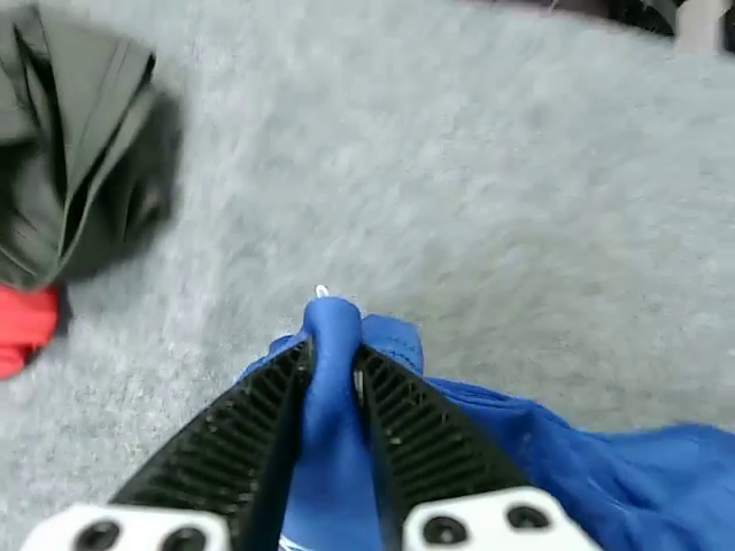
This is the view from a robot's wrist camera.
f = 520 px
What's the distance between pixel (x=605, y=324) and the red garment located at (x=23, y=327)? Use metres. Leave out the unit.

0.293

Does the red garment located at (x=23, y=327) lie beyond 0.6 m of the camera? True or false?

false

distance camera pixel (x=704, y=367)
Use metres. Leave out the unit.

0.260

What distance separates pixel (x=588, y=103) from the camera? Use metres. Leave out the unit.

0.298

Which is closer: pixel (x=204, y=107), pixel (x=35, y=493)?

pixel (x=35, y=493)

Q: distance between pixel (x=704, y=367) and pixel (x=204, y=107)? Use metres. Leave out the unit.

0.299

Let me know the depth of pixel (x=442, y=454). Use metres. Leave out the unit.

0.092

